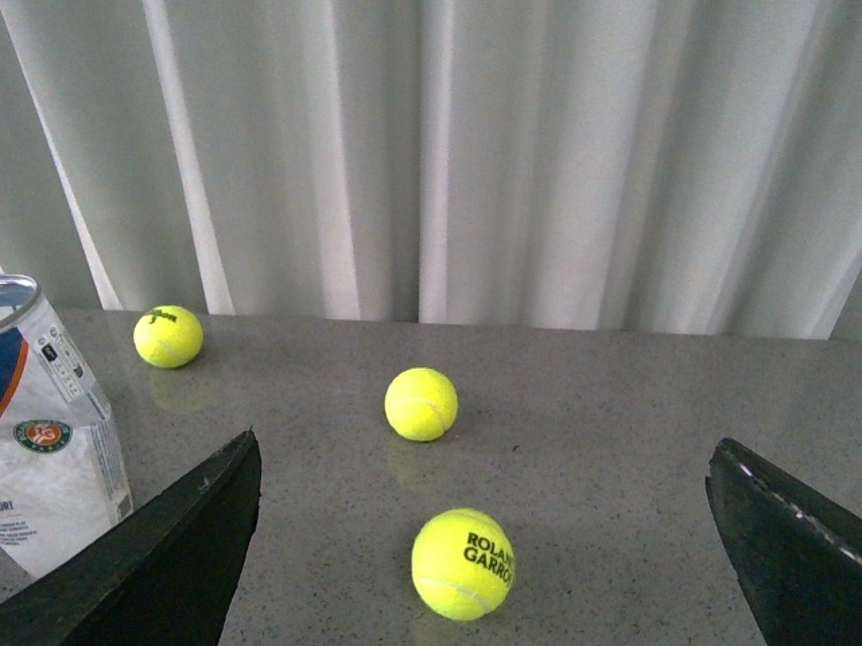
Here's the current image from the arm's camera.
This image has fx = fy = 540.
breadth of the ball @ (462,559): 67mm.
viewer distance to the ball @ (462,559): 334mm.
